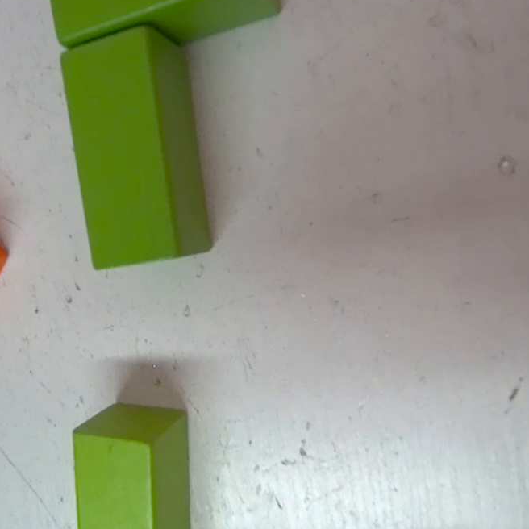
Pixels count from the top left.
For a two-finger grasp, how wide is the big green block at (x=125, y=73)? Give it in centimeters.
3.7
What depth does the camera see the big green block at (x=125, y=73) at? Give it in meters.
0.153
